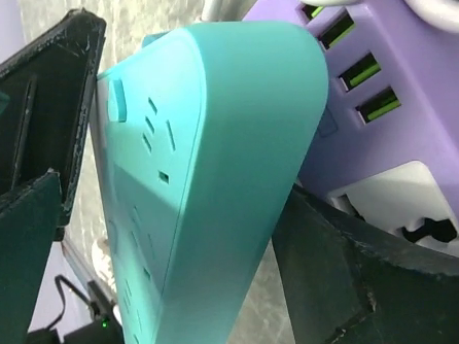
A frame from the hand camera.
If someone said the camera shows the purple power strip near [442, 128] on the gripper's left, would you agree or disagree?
Disagree.
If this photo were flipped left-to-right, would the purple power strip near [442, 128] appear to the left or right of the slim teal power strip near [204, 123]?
Left.
